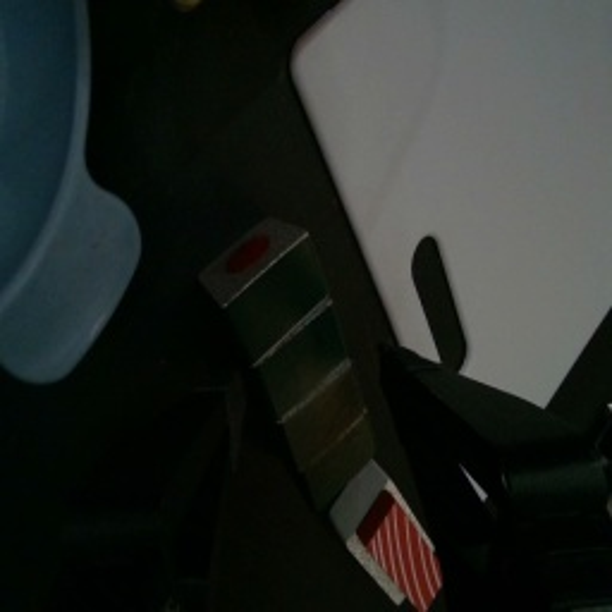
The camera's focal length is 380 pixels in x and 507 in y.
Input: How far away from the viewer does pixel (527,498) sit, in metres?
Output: 0.071 metres.
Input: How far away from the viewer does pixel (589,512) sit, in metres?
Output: 0.072 metres.
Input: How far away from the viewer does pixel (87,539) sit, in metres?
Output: 0.068 metres.
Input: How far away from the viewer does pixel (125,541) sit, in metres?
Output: 0.069 metres.
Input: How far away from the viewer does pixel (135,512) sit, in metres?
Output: 0.070 metres.
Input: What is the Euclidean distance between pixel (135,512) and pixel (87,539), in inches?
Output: About 0.4 inches, straight-line.
